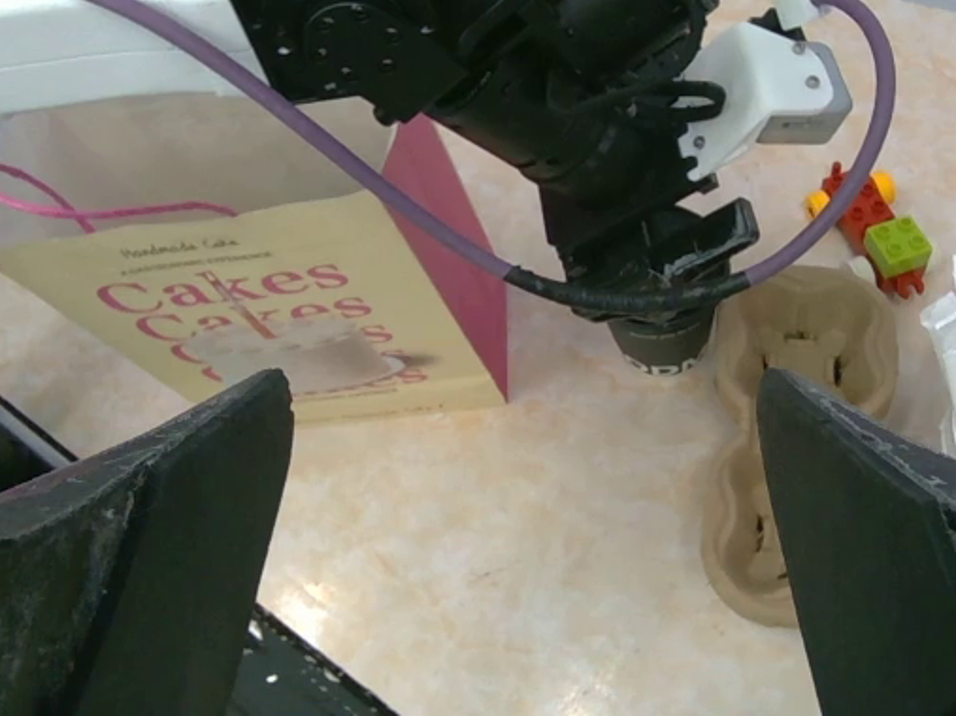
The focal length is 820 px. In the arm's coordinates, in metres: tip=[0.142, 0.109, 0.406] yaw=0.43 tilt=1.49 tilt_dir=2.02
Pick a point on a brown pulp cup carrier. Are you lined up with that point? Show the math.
Brown pulp cup carrier: at (807, 325)
Going straight down, the gripper lands at: (654, 698)
Gap right in the image ≈ 0.120 m
Gap up in the image ≈ 0.210 m
Image right, in the arm's axes = (cos(yaw), sin(yaw)) = (cos(0.43), sin(0.43)) = (0.909, 0.417)
Image up, in the arm's axes = (-sin(yaw), cos(yaw)) = (-0.417, 0.909)
Move = gap right * image right + gap up * image up = 0.120 * (0.909, 0.417) + 0.210 * (-0.417, 0.909) = (0.022, 0.241) m
Target = tip + move = (0.142, 0.109) + (0.022, 0.241) = (0.164, 0.350) m
Distance to move = sqrt(0.022^2 + 0.241^2) = 0.242 m
Lined up (within 0.02 m)? 0.242 >= 0.02, so no
